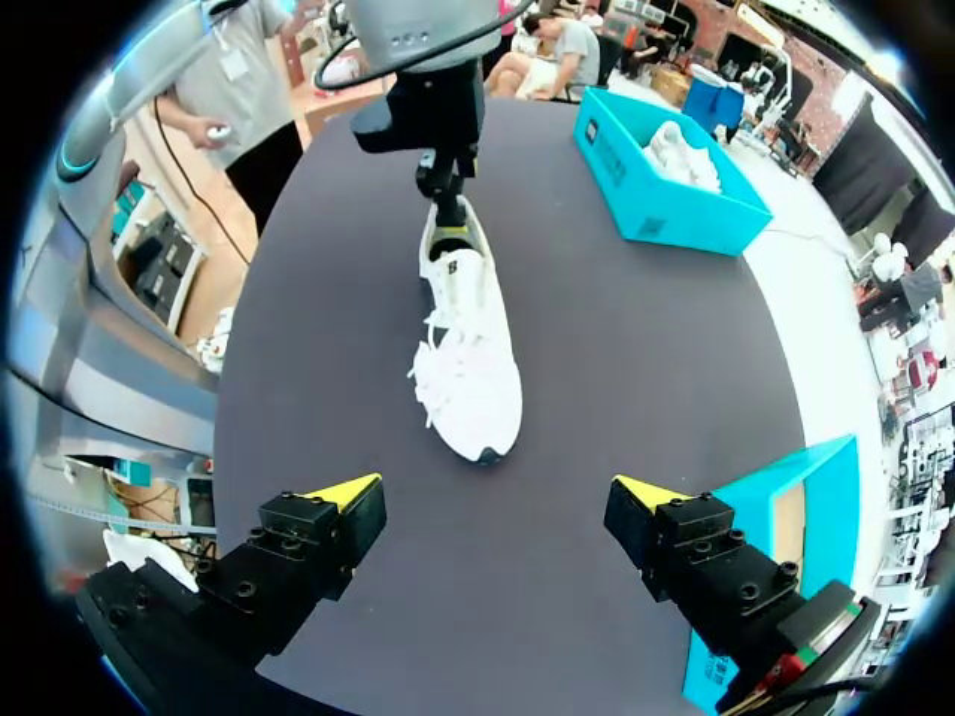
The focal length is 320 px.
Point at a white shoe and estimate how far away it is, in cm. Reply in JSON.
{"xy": [466, 373], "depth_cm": 29.0}
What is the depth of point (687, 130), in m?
0.508
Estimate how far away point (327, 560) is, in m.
0.062
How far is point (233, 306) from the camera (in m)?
1.198
